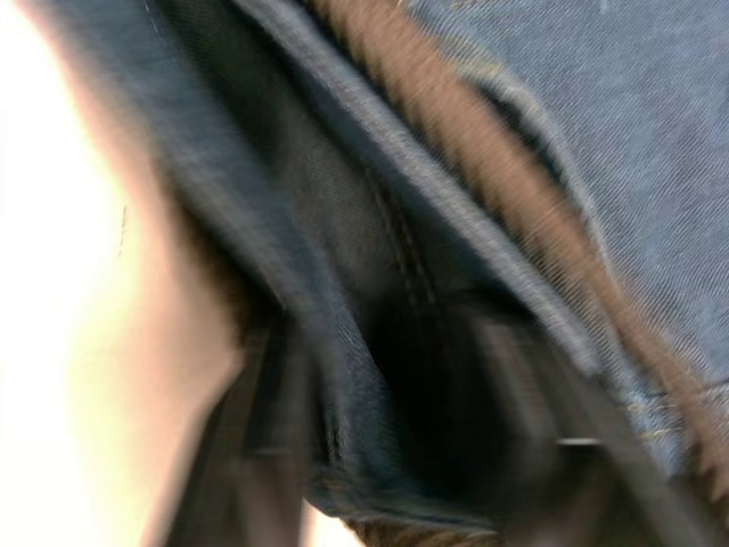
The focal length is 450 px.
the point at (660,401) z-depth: 81 mm
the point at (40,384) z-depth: 106 mm
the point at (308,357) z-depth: 72 mm
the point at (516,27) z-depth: 113 mm
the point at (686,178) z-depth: 120 mm
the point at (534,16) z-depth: 116 mm
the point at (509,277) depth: 76 mm
